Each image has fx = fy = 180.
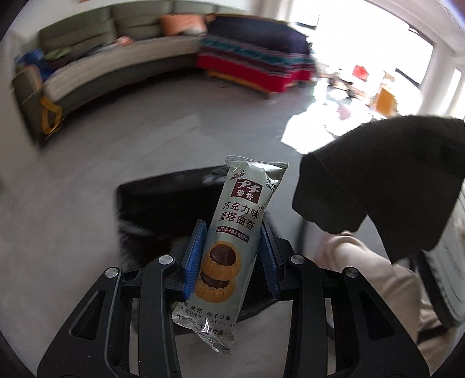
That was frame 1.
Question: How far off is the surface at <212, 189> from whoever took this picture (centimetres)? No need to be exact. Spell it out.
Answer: Forty-two centimetres

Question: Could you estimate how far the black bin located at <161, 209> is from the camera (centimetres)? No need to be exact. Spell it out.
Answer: Forty-two centimetres

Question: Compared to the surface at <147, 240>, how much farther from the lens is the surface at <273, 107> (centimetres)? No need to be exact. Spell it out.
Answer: Eighty-one centimetres

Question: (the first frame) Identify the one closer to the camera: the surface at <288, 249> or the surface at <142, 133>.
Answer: The surface at <288, 249>

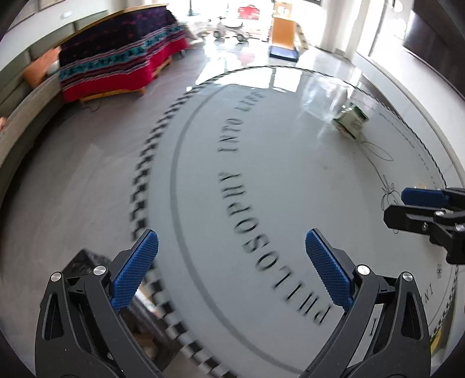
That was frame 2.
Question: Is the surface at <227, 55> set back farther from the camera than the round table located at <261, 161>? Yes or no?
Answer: Yes

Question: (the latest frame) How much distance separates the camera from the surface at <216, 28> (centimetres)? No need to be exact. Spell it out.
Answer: One hundred seventy-nine centimetres

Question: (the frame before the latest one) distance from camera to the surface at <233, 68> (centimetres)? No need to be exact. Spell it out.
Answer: One hundred twenty-three centimetres

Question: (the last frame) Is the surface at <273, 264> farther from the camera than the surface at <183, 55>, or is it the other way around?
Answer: The surface at <183, 55>

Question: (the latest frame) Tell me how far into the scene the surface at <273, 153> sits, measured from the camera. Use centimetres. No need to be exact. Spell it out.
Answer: Twenty-three centimetres

